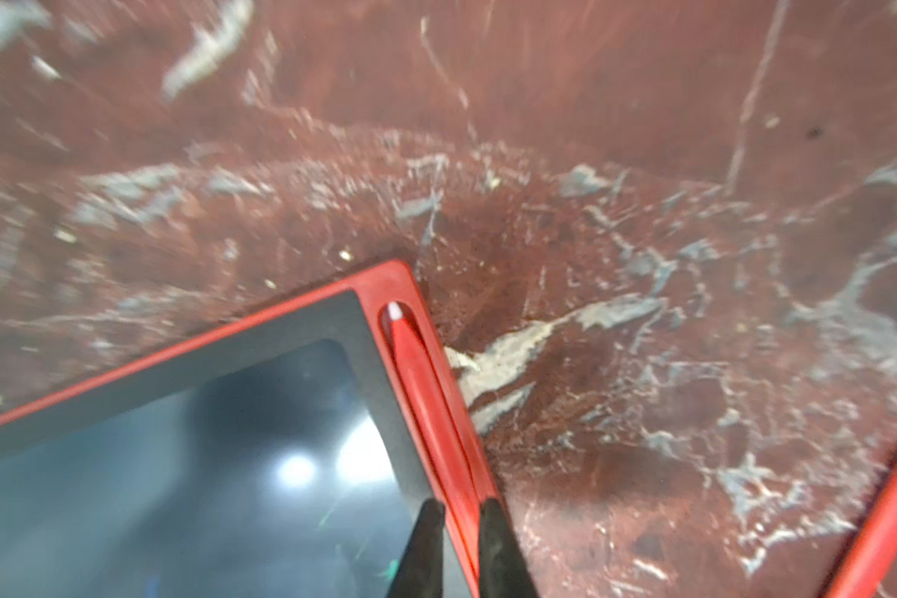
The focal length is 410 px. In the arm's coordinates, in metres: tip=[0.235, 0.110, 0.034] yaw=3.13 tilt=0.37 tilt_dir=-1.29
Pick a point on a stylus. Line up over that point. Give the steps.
Stylus: at (421, 394)
Spot straight below the gripper: (467, 479)
Offset right in the image ≈ -0.012 m
Offset up in the image ≈ 0.023 m
Image right, in the arm's axes = (cos(yaw), sin(yaw)) = (cos(3.13), sin(3.13)) = (-1.000, 0.012)
Image up, in the arm's axes = (-sin(yaw), cos(yaw)) = (-0.012, -1.000)
Move = offset right * image right + offset up * image up = -0.012 * (-1.000, 0.012) + 0.023 * (-0.012, -1.000) = (0.012, -0.023) m
Target = tip + move = (0.235, 0.110) + (0.012, -0.023) = (0.247, 0.087) m
Distance to move = sqrt(0.012^2 + (-0.023)^2) = 0.026 m
Lined up before moving (within 0.02 m)? 0.026 >= 0.02, so no
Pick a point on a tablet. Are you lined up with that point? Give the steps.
Tablet: at (171, 482)
Spot straight below the gripper: (467, 479)
Offset right in the image ≈ -0.089 m
Offset up in the image ≈ -0.007 m
Image right, in the arm's axes = (cos(yaw), sin(yaw)) = (cos(3.13), sin(3.13)) = (-1.000, 0.012)
Image up, in the arm's axes = (-sin(yaw), cos(yaw)) = (-0.012, -1.000)
Move = offset right * image right + offset up * image up = -0.089 * (-1.000, 0.012) + (-0.007) * (-0.012, -1.000) = (0.089, 0.006) m
Target = tip + move = (0.235, 0.110) + (0.089, 0.006) = (0.324, 0.116) m
Distance to move = sqrt(0.089^2 + 0.006^2) = 0.089 m
Lined up (within 0.02 m)? 0.089 >= 0.02, so no
